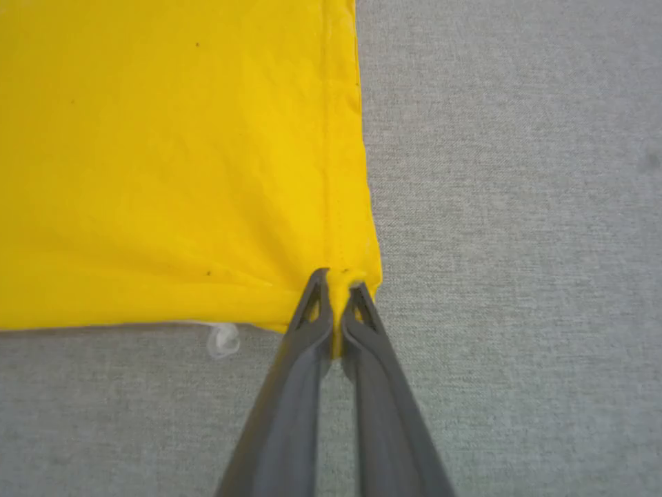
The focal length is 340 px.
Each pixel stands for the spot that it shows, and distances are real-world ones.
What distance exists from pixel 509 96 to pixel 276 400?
0.173 meters

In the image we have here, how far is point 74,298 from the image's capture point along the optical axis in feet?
0.413

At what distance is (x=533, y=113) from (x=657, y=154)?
58 mm

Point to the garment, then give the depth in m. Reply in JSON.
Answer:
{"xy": [156, 172], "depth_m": 0.144}

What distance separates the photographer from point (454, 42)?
7.01 inches

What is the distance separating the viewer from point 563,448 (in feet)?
0.372

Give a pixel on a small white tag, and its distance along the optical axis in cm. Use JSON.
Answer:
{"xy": [223, 340], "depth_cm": 12.5}

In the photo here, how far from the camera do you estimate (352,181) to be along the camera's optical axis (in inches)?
5.44

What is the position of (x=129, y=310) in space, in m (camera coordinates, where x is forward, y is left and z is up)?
(0.124, 0.075, -0.023)

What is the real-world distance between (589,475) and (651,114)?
0.165 m

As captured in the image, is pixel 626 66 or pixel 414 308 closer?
pixel 414 308

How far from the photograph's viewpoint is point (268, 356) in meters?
0.123

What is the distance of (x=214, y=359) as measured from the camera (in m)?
0.124

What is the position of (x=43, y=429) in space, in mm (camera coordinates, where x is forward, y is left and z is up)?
(118, 105, -66)

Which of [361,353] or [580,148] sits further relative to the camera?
[580,148]

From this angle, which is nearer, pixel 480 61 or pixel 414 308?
pixel 414 308

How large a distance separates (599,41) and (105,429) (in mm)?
296

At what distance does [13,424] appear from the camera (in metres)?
0.119

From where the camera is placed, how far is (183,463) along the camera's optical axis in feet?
0.373
